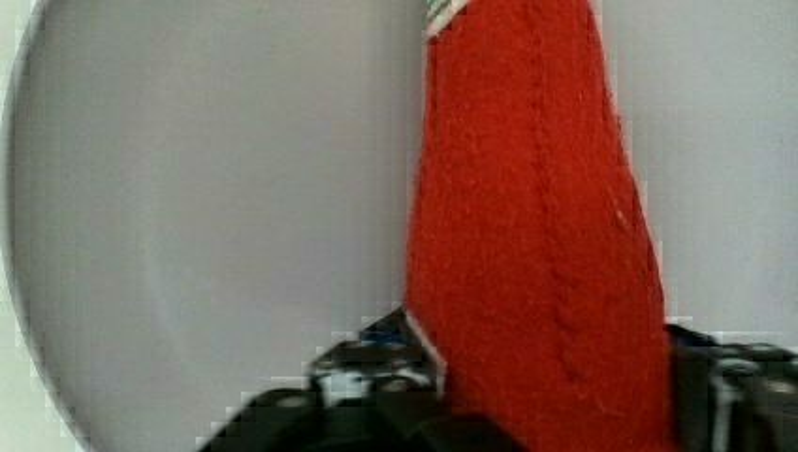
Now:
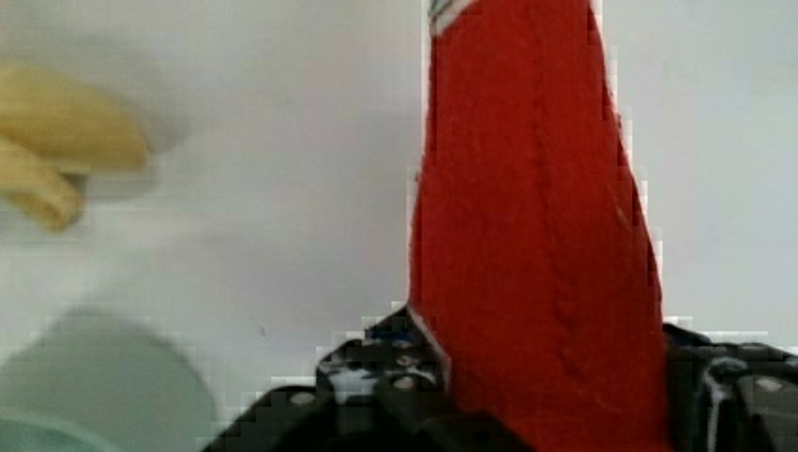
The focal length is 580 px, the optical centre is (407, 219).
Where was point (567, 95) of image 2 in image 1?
moved
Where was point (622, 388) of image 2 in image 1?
moved
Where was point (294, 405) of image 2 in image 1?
on the gripper
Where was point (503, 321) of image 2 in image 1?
moved
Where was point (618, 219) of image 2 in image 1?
moved
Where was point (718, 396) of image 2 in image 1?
on the gripper
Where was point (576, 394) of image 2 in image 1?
moved
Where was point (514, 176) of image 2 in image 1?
moved
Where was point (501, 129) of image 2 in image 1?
moved
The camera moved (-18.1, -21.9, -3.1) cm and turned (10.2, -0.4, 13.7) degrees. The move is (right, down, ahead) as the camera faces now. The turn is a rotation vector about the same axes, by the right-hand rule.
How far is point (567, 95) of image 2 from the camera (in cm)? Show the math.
Match in image 1: it moved, so can't triangulate
Depth ≈ 13.7 cm
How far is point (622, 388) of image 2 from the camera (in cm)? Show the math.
Match in image 1: it moved, so can't triangulate
Depth ≈ 12.4 cm
